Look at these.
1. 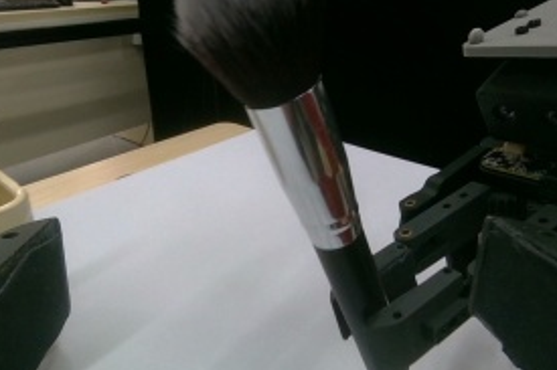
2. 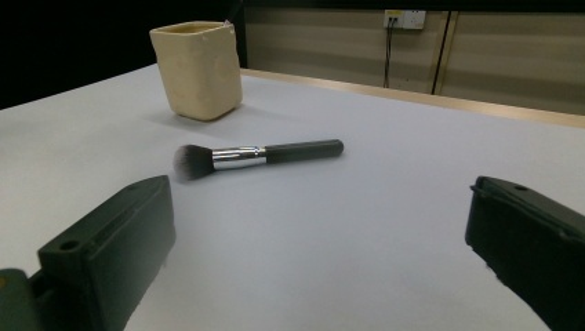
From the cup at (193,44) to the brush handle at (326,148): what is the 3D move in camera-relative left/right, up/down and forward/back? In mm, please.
right 143, down 117, back 33
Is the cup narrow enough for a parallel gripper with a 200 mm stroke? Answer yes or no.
yes
